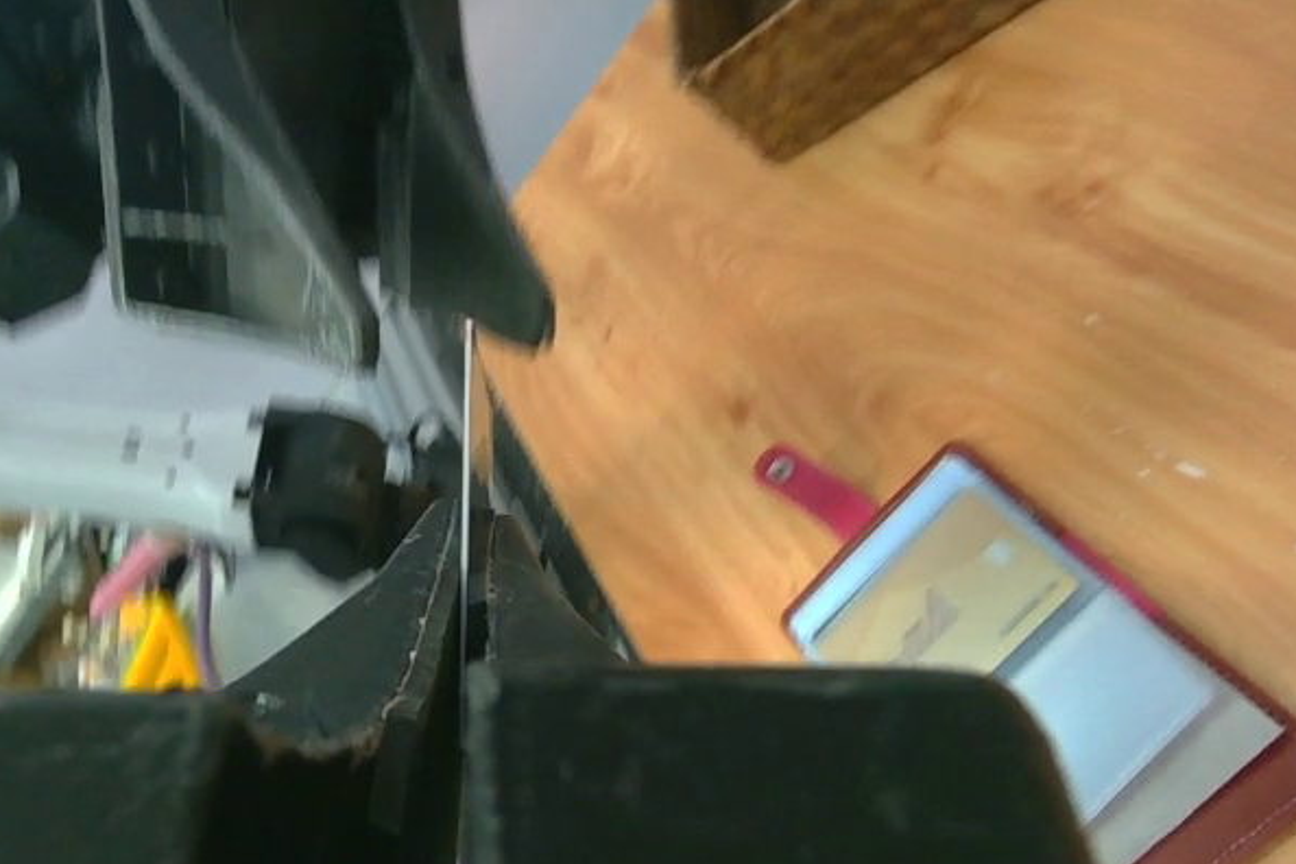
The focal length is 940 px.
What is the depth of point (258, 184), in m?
0.19
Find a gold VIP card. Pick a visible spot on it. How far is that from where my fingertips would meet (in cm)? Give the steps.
Where the fingertips would meet: at (474, 525), depth ~ 14.9 cm
Gold VIP card: at (974, 581), depth ~ 33.2 cm
Ahead = object depth - fingertip depth = 33.2 - 14.9 = 18.3 cm
Right of the fingertips ~ 17.0 cm
Down from the fingertips ~ 4.2 cm
Total distance = sqrt(ahead**2 + right**2 + down**2) = sqrt(18.3**2 + 17.0**2 + 4.2**2) = 25.3 cm
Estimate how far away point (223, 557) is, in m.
0.90
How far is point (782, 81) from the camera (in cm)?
46.5
